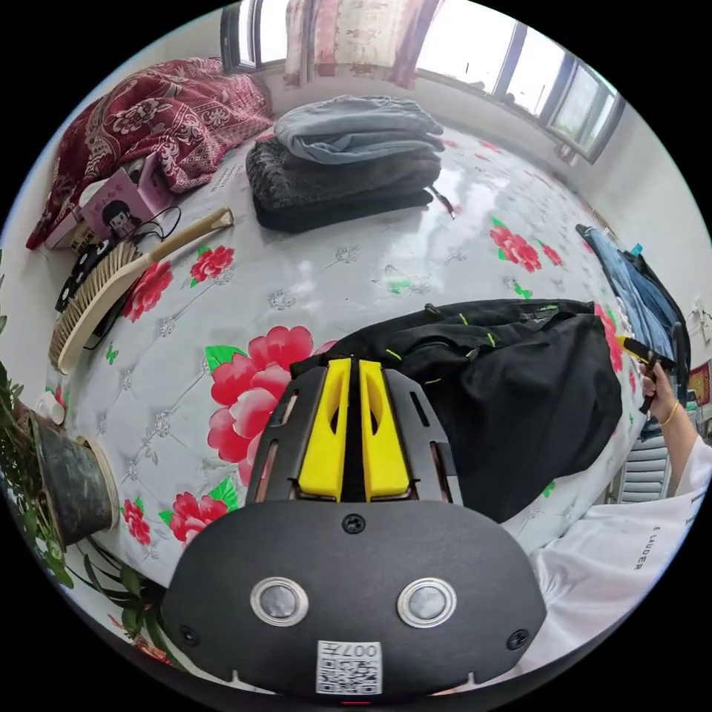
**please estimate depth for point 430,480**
2.4 in, roughly.

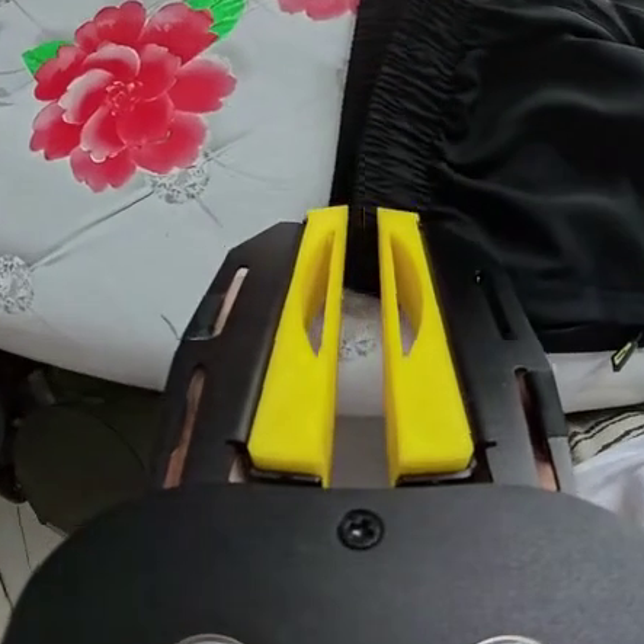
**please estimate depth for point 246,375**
3.2 in, roughly.

